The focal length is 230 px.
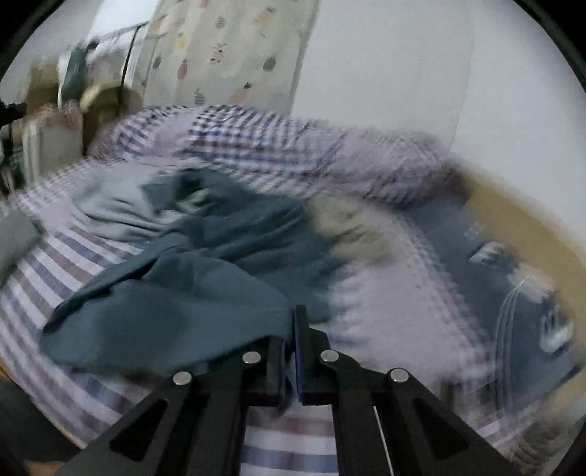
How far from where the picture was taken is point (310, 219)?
1.690ft

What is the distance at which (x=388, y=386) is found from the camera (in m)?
0.062

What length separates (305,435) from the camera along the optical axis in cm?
19.0

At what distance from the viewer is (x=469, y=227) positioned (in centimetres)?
64.4

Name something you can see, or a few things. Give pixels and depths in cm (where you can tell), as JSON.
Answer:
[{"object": "dark patterned cloth", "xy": [512, 293]}, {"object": "bunched checked quilt", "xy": [293, 147], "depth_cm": 82.4}, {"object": "teal garment", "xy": [190, 278]}, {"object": "fruit-print curtain", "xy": [227, 48]}, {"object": "crumpled blue garment", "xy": [176, 293]}]

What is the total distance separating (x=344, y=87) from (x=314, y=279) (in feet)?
3.937

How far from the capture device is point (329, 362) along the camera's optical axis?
0.245 feet

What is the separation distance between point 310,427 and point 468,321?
48.5cm

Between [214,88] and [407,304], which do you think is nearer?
[407,304]

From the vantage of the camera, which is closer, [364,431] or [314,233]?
[364,431]

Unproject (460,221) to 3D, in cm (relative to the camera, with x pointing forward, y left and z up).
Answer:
(68.9, -66.6, 12.8)

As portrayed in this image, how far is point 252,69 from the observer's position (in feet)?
3.254

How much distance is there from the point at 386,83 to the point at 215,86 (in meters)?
1.030

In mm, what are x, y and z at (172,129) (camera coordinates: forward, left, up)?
(770, 504, 540)

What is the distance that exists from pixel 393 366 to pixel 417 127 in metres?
1.383

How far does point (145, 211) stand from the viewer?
397 mm

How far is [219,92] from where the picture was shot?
1076mm

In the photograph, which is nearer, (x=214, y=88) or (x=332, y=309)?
(x=332, y=309)
